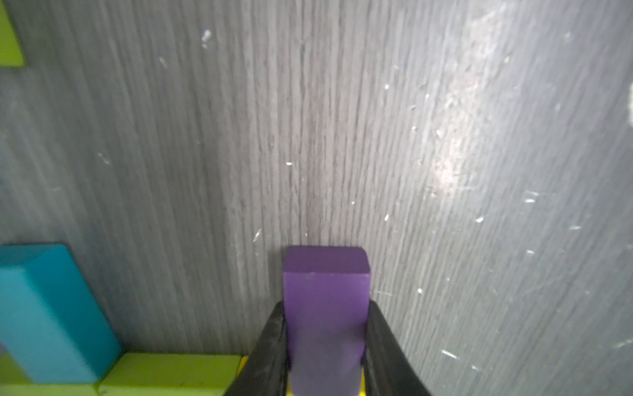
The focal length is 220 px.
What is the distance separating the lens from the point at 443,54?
6.1 cm

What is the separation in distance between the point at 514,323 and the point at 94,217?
0.175 meters

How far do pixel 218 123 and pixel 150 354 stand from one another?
4.56 inches

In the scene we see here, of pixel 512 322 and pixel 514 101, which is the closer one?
pixel 514 101

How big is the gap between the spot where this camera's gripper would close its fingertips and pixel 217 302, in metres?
0.046

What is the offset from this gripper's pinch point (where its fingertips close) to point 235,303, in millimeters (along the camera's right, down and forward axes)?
(-37, -5, 0)

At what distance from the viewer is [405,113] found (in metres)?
0.067

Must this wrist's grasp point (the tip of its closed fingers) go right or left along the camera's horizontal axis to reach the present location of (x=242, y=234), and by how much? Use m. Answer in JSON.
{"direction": "left", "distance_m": 0.030}

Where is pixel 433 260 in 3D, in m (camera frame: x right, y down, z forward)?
(0.043, 0.025, 0.086)

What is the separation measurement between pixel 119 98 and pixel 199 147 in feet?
0.084

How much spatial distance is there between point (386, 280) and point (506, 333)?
63 mm

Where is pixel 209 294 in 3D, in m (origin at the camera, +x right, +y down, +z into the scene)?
(-0.048, 0.042, 0.094)

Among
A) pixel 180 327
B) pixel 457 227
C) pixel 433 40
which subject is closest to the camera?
pixel 433 40

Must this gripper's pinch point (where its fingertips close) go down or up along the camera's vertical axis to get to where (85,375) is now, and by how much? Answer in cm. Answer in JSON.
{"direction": "down", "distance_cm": 2.4}

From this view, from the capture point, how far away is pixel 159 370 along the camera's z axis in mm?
103

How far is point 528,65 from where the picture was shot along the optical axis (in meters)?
0.062

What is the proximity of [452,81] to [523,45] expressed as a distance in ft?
0.063

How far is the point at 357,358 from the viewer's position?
85mm

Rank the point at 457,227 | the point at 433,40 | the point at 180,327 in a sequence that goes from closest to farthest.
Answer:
the point at 433,40 < the point at 457,227 < the point at 180,327

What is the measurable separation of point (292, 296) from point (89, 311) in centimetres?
9.4

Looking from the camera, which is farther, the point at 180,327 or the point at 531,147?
the point at 180,327

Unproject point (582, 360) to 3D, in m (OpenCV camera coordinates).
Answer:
(0.122, 0.075, 0.104)

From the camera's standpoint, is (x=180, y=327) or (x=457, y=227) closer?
(x=457, y=227)

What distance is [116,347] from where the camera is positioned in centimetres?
10.7

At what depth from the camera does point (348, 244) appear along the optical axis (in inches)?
3.31

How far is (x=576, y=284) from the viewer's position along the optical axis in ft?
0.291

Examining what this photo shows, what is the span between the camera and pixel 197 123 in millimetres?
69
